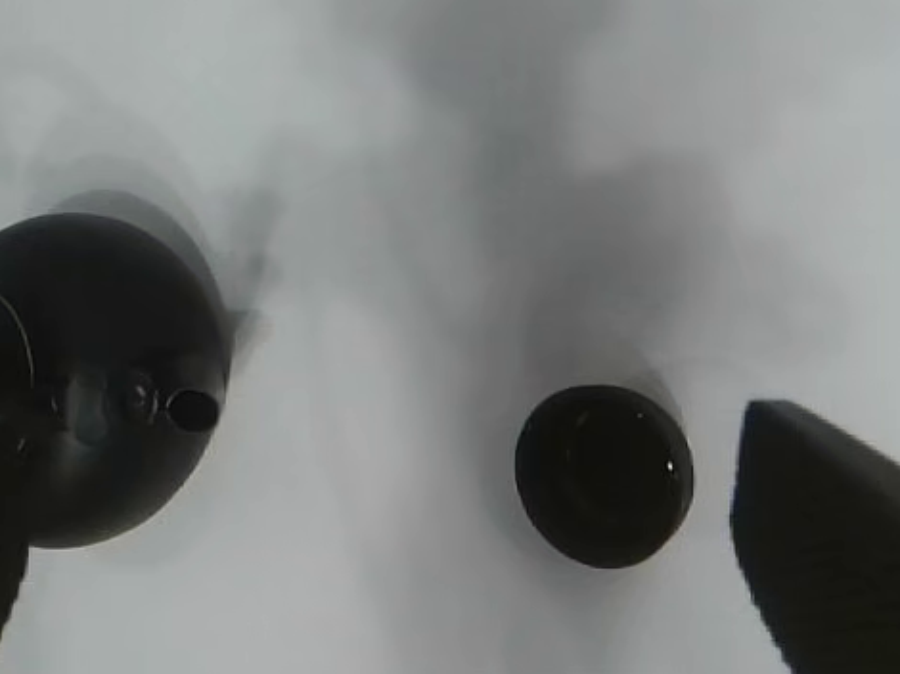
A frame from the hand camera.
Input: Work out how far the kettle at pixel (x=79, y=366) is from the teacup at pixel (x=606, y=473). Report lengths in inches. Roughly is fine. Reply in plain English.
Output: Straight-line distance, the kettle at pixel (x=79, y=366) to the teacup at pixel (x=606, y=473): 7 inches.
Input: Give me the width of the teacup at pixel (x=606, y=473), please. Report lengths in inches. Roughly is fine. Answer in a sentence.
Output: The real-world width of the teacup at pixel (x=606, y=473) is close to 2 inches.
